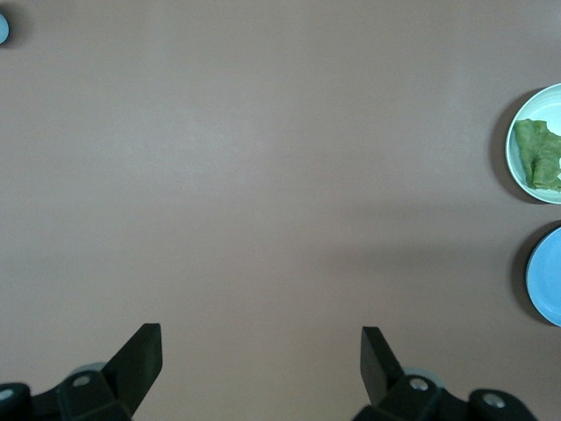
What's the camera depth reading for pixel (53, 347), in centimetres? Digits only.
64.9

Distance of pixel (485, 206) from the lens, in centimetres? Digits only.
59.3

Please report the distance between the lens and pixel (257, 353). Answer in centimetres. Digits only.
63.2

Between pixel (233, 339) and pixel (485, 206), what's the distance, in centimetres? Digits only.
51.3

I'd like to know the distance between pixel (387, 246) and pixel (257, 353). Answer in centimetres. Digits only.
31.2

